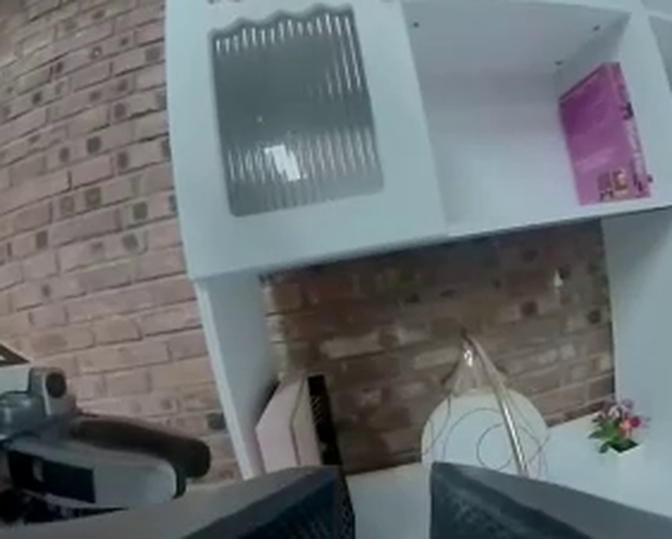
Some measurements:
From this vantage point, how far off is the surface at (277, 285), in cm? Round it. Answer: approximately 73cm
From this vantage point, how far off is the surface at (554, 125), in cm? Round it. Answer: approximately 63cm
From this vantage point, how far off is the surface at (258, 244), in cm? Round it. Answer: approximately 40cm
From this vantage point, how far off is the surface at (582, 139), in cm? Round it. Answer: approximately 56cm
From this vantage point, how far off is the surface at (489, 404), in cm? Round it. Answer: approximately 29cm
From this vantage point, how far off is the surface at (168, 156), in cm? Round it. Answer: approximately 74cm
